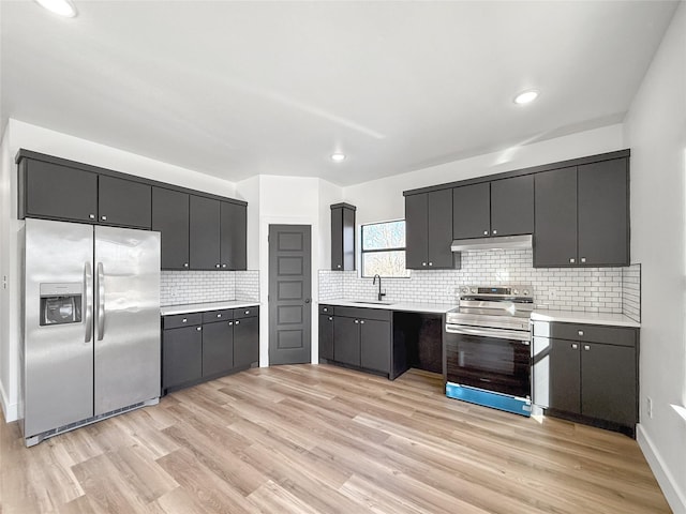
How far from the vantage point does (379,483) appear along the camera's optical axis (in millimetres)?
1904

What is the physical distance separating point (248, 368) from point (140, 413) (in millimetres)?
1416

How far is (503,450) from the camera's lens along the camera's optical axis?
7.34ft

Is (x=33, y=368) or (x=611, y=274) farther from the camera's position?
(x=611, y=274)

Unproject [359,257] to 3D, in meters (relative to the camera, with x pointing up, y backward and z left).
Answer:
(-0.01, -4.84, -0.27)

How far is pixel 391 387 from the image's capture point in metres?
3.49

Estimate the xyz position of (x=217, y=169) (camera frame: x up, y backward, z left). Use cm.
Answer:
(123, -421, 178)

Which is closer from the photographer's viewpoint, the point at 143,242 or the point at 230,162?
the point at 143,242

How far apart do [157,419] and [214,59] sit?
9.96 ft

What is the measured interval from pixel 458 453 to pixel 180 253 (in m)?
3.57

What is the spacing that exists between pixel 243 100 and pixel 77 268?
6.59ft

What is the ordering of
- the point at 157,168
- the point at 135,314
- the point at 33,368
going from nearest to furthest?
the point at 33,368, the point at 135,314, the point at 157,168

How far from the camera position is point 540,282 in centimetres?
331

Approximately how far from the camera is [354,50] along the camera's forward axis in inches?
76.1

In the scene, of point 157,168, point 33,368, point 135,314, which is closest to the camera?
point 33,368

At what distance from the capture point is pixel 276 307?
4.33 meters

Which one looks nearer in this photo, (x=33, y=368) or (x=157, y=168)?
(x=33, y=368)

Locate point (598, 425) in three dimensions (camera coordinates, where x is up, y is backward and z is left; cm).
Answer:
(-144, -254, -218)

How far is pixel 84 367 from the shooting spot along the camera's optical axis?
2570 millimetres

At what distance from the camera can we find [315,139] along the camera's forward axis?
10.6ft

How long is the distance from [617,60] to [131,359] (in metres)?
4.63

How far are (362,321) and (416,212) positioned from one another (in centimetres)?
160

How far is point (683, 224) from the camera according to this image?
1641 mm
